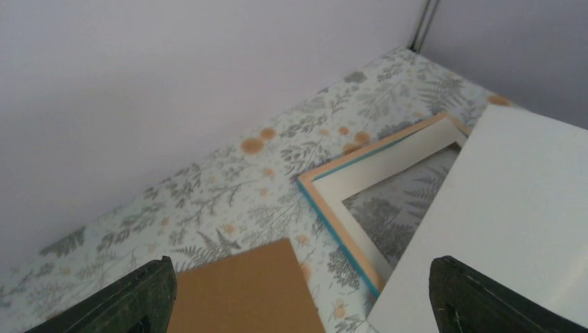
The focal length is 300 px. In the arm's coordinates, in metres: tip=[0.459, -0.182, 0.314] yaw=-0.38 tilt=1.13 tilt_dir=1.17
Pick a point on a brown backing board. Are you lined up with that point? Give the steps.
Brown backing board: at (243, 294)
Going straight down, the gripper lands: below the image
Gap right in the image ≈ -0.059 m
Gap up in the image ≈ 0.082 m
Image right, in the arm's axes = (cos(yaw), sin(yaw)) = (cos(-0.38), sin(-0.38)) = (0.929, -0.371)
Image up, in the arm's axes = (-sin(yaw), cos(yaw)) = (0.371, 0.929)
Move = gap right × image right + gap up × image up = -0.059 × (0.929, -0.371) + 0.082 × (0.371, 0.929) = (-0.024, 0.098) m
New position = tip + move = (0.459, -0.182) + (-0.024, 0.098) = (0.435, -0.084) m
Length of the move = √((-0.024)² + 0.098²) = 0.101 m
Lined up (within 0.02 m)? 0.101 ≥ 0.02, so no
